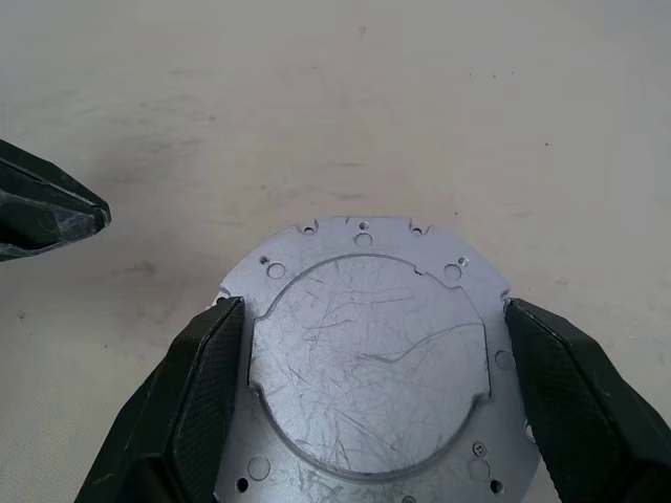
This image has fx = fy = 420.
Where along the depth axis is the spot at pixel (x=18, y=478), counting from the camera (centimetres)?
11.5 cm
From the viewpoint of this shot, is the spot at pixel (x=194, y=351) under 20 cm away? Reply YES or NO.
YES
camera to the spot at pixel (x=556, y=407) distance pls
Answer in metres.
0.076 m
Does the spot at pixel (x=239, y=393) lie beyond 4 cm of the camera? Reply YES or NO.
YES
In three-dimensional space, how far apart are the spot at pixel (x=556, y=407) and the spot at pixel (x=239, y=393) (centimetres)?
6.4 cm
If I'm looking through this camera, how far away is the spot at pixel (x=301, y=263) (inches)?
4.2 in
